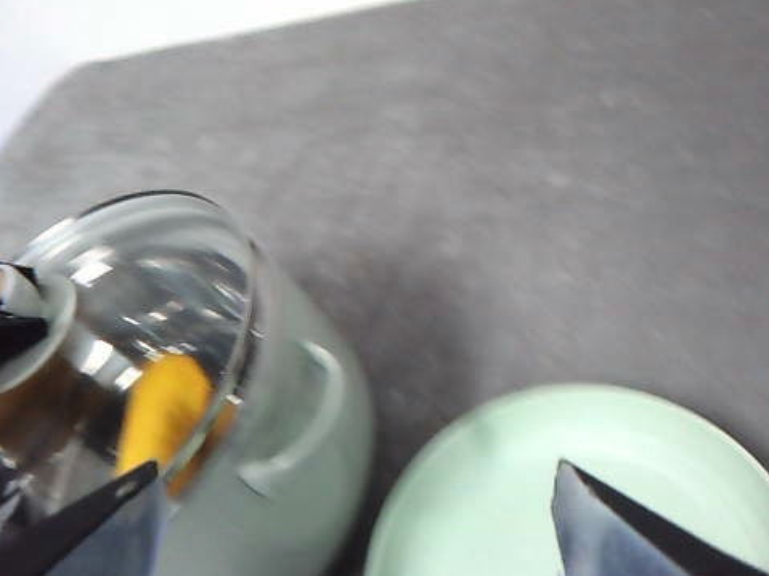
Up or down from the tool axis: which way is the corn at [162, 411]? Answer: down
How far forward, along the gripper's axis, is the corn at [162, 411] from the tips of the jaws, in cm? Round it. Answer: 27
